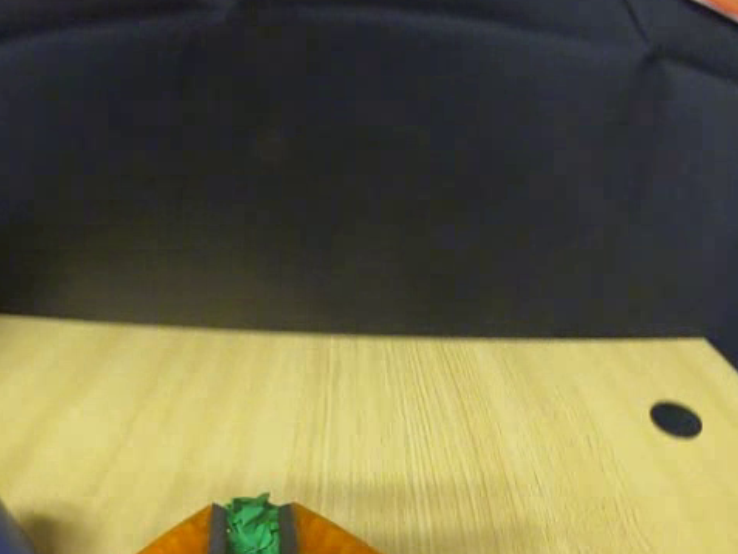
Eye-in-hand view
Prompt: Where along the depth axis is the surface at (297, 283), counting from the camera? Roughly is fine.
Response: 423 millimeters

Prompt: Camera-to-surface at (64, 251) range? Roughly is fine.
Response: 382 millimeters

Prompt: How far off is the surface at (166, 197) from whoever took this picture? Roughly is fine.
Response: 360 millimeters

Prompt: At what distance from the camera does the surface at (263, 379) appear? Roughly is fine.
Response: 388 millimeters

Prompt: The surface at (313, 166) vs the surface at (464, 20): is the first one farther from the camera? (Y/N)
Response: Y

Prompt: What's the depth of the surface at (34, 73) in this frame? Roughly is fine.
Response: 283 millimeters

